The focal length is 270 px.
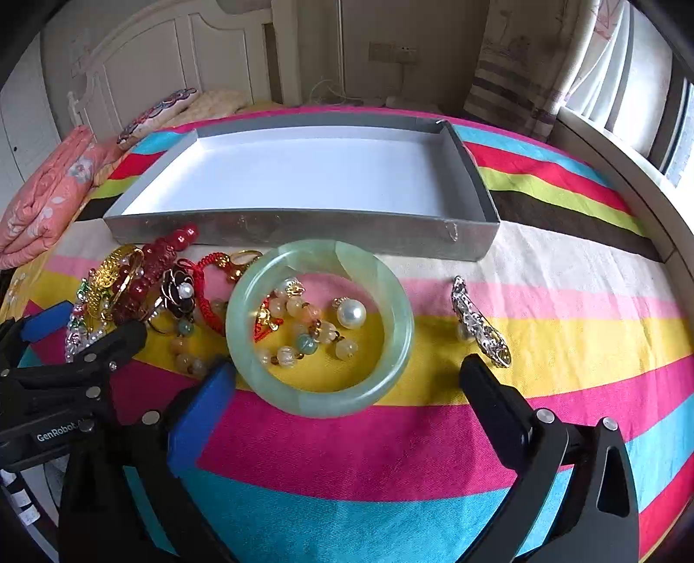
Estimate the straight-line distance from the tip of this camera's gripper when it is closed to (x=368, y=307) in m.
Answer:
0.028

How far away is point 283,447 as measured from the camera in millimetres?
94

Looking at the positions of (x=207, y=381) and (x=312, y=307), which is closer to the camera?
(x=207, y=381)

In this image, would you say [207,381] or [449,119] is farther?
[449,119]

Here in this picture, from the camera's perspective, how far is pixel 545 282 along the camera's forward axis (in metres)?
0.141

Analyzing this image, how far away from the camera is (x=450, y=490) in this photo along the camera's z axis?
8.0 cm

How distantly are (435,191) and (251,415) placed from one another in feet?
0.631

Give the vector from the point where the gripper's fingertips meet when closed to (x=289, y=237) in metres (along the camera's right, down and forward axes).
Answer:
(-0.036, -0.065, 0.021)

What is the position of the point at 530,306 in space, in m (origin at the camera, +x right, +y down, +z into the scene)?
(0.106, 0.012, 0.130)

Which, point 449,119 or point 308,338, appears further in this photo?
point 449,119

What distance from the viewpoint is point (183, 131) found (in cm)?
33.5

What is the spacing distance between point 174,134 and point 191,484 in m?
0.488

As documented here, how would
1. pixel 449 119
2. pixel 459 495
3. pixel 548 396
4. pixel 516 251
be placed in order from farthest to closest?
pixel 449 119, pixel 516 251, pixel 548 396, pixel 459 495

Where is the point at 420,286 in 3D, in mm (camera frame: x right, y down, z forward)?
(38, 0, 140)

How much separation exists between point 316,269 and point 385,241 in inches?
1.81

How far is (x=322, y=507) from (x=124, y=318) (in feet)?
0.442

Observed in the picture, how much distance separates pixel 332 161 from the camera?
0.218 m

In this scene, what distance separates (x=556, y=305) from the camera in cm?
13.0

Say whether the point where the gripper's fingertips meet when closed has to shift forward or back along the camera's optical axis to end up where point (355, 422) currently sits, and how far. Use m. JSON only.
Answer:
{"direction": "back", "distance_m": 0.029}

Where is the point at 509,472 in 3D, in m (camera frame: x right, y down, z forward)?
(0.071, 0.083, 0.080)

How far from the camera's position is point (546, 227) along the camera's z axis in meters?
0.174

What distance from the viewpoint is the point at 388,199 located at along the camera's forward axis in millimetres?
183

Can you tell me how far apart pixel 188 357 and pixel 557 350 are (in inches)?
7.77

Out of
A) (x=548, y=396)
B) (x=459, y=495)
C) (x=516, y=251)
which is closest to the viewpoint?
(x=459, y=495)

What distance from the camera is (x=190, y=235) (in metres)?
0.123

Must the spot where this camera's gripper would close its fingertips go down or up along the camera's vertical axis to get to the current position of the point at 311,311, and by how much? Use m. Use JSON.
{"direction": "up", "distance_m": 0.025}
